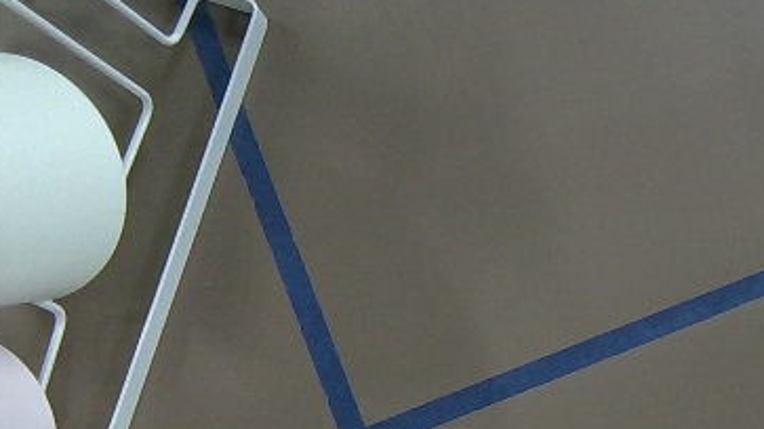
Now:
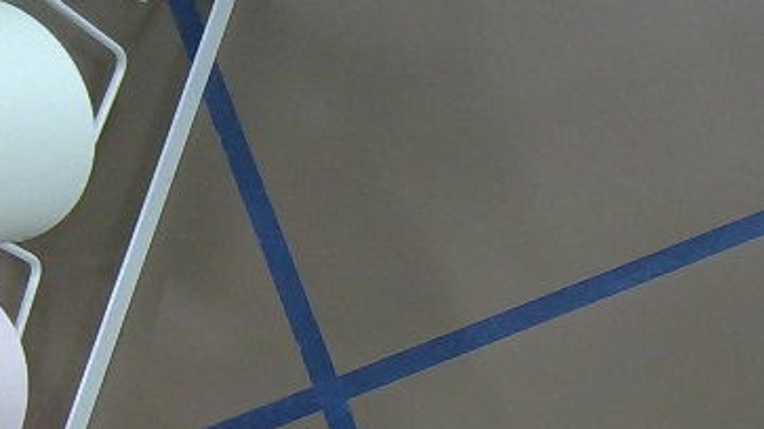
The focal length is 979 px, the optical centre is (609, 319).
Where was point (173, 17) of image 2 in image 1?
[200, 60]
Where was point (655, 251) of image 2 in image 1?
[687, 299]
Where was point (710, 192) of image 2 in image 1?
[742, 239]
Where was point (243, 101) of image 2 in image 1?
[269, 146]
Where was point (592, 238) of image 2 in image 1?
[623, 286]
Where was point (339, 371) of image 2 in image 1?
[367, 421]
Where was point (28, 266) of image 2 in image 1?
[52, 316]
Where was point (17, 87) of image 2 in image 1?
[49, 150]
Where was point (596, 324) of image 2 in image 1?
[627, 374]
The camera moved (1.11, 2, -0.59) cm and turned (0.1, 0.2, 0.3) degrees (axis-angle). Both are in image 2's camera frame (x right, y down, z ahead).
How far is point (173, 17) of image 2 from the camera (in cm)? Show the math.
In image 1: (200, 60)
Lens distortion: small
Without the rotation = (200, 60) rotated by (-0.1, -0.2, -0.3) degrees = (195, 64)
Shift in y = 64 − 17 = 47 px
Pixels from centre = 64 − 319 = -255 px
Depth = (focal length × move down − pixels from centre × move ahead) ÷ shift = (979 × 2 − (-255) × (-0.59)) ÷ 47 = (1958 − 150.45) ÷ 47 = 1807.55 ÷ 47 = 38.5 cm
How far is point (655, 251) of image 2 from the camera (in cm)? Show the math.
In image 1: (687, 299)
Lens distortion: small
Without the rotation = (687, 299) rotated by (-0.1, -0.2, -0.3) degrees = (683, 300)
Shift in y = 300 − 251 = 49 px
Pixels from centre = 300 − 319 = -19 px
Depth = (focal length × move down − pixels from centre × move ahead) ÷ shift = (979 × 2 − (-19) × (-0.59)) ÷ 49 = (1958 − 11.21) ÷ 49 = 1946.79 ÷ 49 = 39.7 cm
